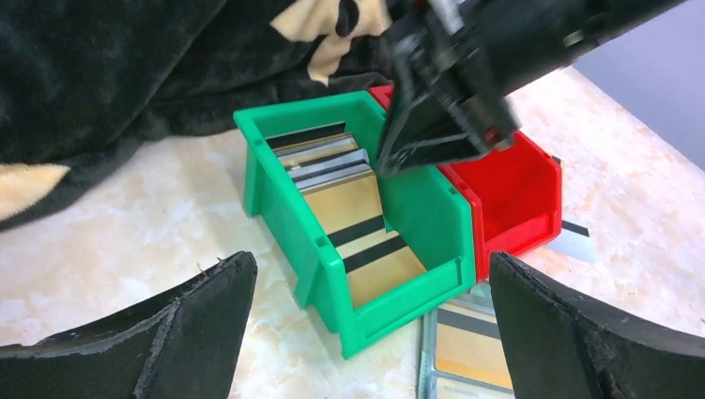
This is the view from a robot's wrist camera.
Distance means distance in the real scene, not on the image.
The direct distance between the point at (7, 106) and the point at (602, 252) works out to 505 millimeters.
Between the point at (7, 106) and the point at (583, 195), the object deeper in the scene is the point at (583, 195).
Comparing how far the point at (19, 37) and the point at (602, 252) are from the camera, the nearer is the point at (19, 37).
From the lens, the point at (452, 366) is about 280 millimeters away.
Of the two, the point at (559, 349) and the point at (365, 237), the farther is the point at (365, 237).
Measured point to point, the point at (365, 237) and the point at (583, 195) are 292 millimeters apart.
